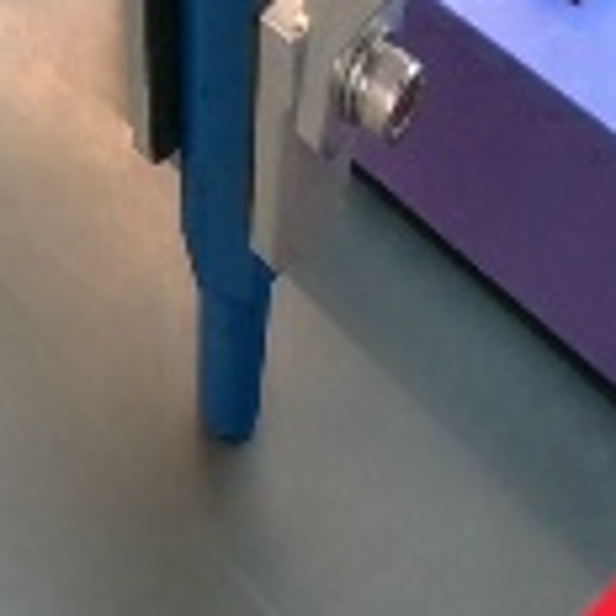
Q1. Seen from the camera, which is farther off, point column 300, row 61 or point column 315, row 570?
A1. Point column 315, row 570, by depth.

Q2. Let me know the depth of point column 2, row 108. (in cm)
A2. Somewhere near 23.5 centimeters.

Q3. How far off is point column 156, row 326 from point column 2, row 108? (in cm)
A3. Looks like 7.4 centimeters.

